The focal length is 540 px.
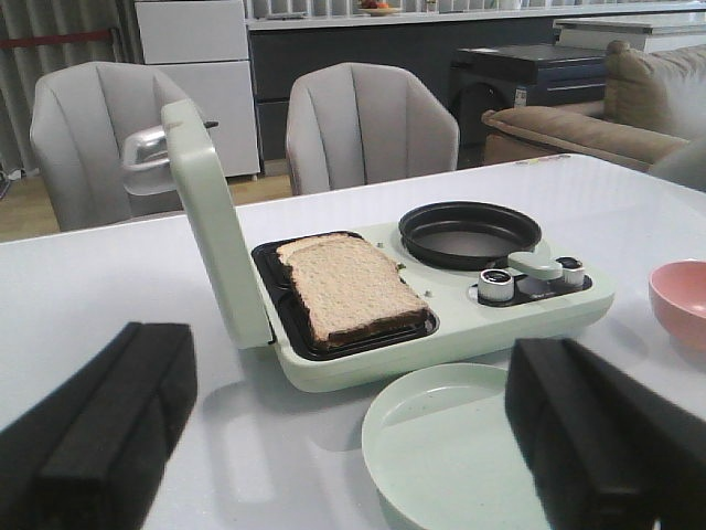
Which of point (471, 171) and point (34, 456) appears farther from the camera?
point (471, 171)

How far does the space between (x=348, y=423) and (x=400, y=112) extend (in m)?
1.15

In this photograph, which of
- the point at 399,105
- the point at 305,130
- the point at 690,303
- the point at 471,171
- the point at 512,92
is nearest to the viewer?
the point at 690,303

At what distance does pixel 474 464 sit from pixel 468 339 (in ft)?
0.36

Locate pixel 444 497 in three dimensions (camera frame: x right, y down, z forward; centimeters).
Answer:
(6.4, 18.3, 38.9)

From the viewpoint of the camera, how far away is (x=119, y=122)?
1.64 metres

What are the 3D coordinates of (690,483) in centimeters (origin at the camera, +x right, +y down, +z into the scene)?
(4.1, 3.0, 6.7)

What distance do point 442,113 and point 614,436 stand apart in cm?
143.0

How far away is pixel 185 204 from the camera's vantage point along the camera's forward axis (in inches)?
14.15

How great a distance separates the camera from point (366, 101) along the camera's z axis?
1.49 metres

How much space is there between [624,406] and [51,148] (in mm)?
1641

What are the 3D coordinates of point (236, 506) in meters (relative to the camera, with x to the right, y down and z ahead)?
(-0.085, 0.192, 0.394)

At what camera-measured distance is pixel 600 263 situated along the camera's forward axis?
72.2 cm

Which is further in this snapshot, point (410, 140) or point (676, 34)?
point (676, 34)

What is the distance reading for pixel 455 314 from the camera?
508 mm

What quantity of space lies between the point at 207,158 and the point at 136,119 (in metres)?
1.44

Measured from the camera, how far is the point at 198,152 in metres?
0.36

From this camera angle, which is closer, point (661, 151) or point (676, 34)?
point (661, 151)

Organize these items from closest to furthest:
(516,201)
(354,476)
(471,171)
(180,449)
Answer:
(354,476)
(180,449)
(516,201)
(471,171)

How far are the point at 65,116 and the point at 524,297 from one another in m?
1.45

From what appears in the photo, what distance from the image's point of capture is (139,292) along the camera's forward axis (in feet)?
2.24

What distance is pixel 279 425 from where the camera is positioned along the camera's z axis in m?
0.46

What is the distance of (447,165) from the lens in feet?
4.80
